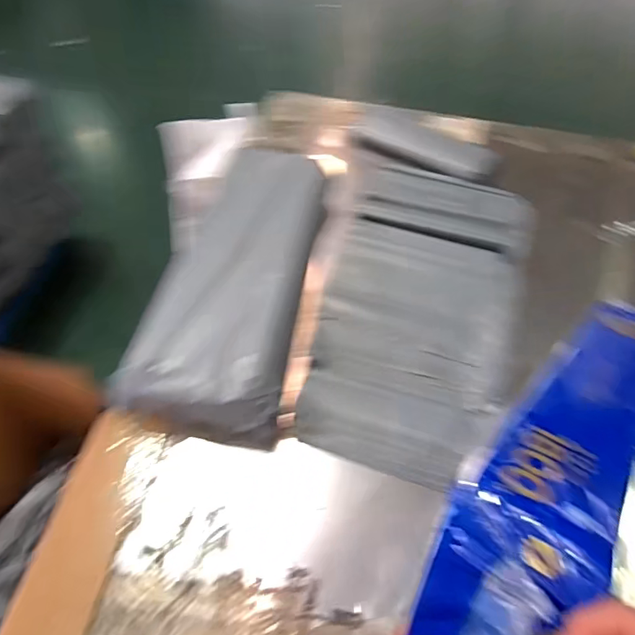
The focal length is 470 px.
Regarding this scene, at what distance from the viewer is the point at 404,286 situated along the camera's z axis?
1.017m

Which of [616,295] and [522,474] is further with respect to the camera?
[616,295]

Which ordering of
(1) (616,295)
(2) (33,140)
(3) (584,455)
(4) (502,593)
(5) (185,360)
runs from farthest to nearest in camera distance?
1. (2) (33,140)
2. (1) (616,295)
3. (5) (185,360)
4. (3) (584,455)
5. (4) (502,593)

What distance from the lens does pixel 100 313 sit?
6.699 ft

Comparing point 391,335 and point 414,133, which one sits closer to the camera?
point 391,335

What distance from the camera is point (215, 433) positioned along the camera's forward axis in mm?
753

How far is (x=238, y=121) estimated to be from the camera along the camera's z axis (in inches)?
53.24

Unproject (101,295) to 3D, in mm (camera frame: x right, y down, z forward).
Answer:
(-878, -102, 2041)

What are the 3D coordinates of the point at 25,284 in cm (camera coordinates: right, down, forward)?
(-101.8, -12.7, 175.9)

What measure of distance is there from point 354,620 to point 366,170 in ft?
3.333

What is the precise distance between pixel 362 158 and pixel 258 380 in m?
0.810

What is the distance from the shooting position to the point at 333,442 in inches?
30.94

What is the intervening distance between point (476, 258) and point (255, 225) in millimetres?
469

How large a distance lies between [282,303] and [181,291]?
0.556 feet

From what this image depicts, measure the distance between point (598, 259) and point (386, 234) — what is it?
0.556 meters

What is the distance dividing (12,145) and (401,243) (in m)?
1.380

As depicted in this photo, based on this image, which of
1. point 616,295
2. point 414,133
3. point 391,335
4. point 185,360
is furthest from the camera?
point 414,133

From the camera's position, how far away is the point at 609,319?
2.194 ft

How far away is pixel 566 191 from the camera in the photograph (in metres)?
1.449

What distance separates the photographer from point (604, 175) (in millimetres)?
1331

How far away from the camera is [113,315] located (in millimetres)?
2083

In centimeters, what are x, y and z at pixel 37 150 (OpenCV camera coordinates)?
(-96.9, -59.4, 170.1)

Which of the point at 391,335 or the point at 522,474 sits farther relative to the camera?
the point at 391,335
